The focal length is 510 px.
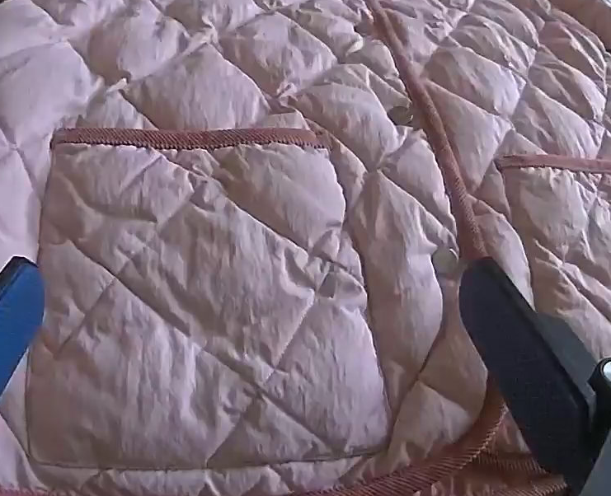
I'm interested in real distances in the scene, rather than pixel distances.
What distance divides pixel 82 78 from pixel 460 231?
8.85 inches

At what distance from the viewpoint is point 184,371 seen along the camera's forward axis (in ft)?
0.637

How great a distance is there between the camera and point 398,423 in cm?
20.8

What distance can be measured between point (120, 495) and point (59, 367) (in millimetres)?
58

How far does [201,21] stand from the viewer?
0.308m

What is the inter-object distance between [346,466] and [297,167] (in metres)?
0.143

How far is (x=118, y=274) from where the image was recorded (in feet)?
0.676

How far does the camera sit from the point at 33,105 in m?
0.232

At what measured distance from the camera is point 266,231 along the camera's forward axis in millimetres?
228

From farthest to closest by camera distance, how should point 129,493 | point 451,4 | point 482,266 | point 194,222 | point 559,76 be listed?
point 451,4
point 559,76
point 194,222
point 129,493
point 482,266

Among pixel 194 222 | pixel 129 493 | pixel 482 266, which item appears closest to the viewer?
pixel 482 266

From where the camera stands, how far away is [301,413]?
19.9 cm

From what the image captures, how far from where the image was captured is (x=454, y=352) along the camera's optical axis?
0.223m

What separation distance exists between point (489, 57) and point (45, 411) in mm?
372

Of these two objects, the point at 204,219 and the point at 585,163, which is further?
the point at 585,163

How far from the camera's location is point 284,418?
0.197 metres

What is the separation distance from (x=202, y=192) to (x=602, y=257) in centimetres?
22.1

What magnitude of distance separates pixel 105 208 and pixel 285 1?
0.761 ft

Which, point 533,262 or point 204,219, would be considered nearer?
point 204,219

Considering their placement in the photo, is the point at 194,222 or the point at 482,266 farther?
the point at 194,222

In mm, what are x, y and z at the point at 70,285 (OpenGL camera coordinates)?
(-98, -20, -201)

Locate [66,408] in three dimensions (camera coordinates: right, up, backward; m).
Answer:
(-0.090, -0.068, -0.179)

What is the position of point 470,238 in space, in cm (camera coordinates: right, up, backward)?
(8.5, 0.2, -25.5)
